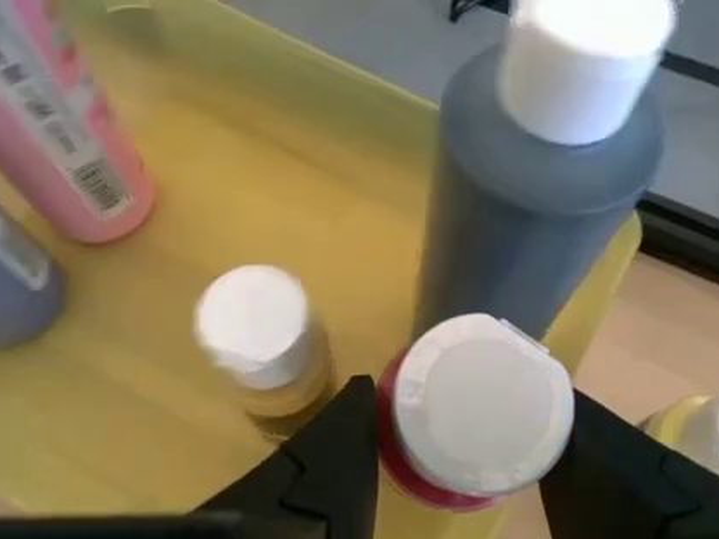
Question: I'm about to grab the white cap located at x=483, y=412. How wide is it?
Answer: 0.026 m

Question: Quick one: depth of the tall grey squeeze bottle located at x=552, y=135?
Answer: 0.109 m

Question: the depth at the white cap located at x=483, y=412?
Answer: 0.082 m

